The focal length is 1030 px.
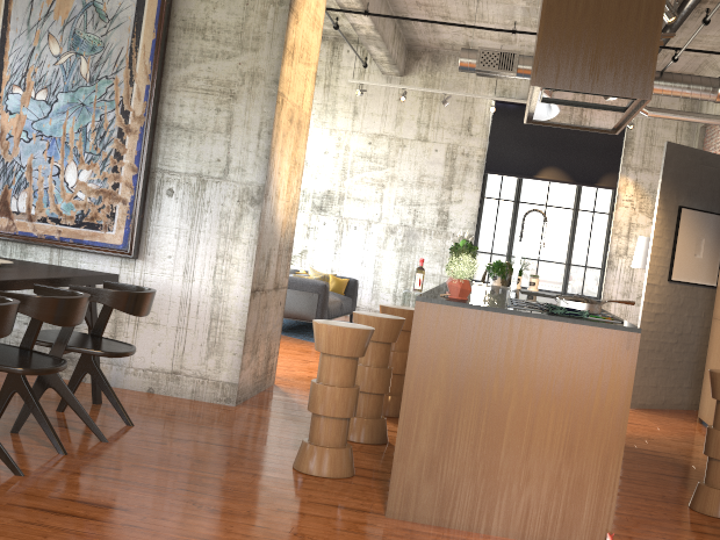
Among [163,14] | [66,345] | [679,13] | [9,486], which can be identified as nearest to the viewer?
[9,486]

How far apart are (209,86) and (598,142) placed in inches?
470

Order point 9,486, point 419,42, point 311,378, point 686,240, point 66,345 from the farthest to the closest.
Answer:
1. point 419,42
2. point 686,240
3. point 311,378
4. point 66,345
5. point 9,486

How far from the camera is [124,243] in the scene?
28.4 feet

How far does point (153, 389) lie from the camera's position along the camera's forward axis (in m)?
8.69

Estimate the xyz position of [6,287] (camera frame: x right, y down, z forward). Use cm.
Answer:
(-211, 10, 618)

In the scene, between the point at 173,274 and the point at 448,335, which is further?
the point at 173,274

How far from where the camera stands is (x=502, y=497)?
5.70 m

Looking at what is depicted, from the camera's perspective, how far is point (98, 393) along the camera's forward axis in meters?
7.90

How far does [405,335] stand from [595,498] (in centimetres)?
370

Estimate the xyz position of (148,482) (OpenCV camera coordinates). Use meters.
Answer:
(-1.20, 1.20, 5.86)

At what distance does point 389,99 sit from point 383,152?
1.02 metres

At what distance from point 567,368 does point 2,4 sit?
590 cm

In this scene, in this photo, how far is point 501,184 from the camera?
63.8 ft

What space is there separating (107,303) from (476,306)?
2465mm

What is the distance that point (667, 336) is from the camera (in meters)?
12.2

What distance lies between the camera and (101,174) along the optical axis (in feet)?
28.4

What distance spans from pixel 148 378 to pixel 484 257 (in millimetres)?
11629

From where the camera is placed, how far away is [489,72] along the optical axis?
49.7ft

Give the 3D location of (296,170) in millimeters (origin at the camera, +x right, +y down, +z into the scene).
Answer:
(-595, -940, 9702)

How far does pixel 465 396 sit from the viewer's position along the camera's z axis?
5720mm

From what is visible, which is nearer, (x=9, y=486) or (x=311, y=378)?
(x=9, y=486)

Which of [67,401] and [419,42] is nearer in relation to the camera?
[67,401]
